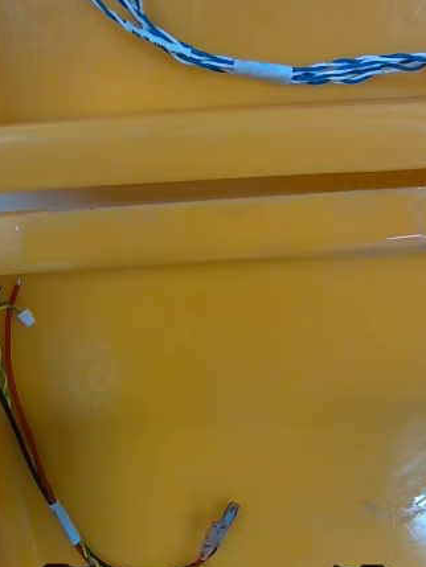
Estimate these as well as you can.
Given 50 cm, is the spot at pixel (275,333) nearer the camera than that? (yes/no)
Yes
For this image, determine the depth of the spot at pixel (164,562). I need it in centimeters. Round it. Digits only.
23
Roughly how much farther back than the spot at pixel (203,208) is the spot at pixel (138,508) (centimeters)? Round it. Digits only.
10
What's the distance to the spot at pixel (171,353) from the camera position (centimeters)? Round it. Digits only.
21
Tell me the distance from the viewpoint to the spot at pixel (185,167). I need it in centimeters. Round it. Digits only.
13
